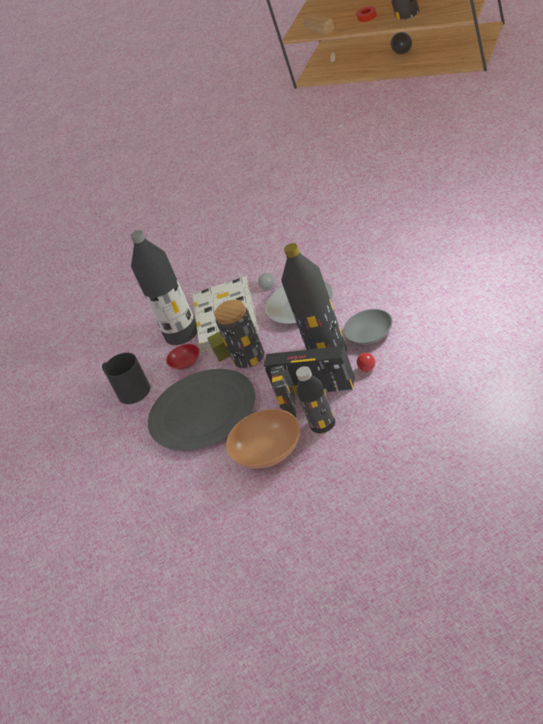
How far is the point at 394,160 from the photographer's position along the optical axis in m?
3.24

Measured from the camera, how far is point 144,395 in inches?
110.08

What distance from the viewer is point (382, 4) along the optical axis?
358.7cm

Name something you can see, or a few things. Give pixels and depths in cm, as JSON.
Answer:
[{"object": "ball", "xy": [266, 281], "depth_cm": 293.9}, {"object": "plate", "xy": [201, 409], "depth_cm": 270.3}]

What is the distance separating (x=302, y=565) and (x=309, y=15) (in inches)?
76.64

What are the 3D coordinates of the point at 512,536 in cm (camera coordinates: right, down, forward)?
(44.5, 32.1, 218.7)

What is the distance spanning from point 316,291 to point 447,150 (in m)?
0.85

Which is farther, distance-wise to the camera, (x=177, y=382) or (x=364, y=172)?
(x=364, y=172)

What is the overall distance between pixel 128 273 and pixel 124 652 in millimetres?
1245

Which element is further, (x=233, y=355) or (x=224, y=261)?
(x=224, y=261)

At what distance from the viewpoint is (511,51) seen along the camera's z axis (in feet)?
11.42

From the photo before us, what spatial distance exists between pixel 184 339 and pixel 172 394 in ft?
0.63

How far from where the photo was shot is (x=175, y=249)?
322.7cm

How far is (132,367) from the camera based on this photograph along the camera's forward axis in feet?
9.01

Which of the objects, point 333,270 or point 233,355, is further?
point 333,270

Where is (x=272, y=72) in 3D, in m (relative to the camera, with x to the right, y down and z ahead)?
(0.003, -0.933, 3.827)

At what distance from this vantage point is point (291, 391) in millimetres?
2619

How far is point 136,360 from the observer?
2.76 meters
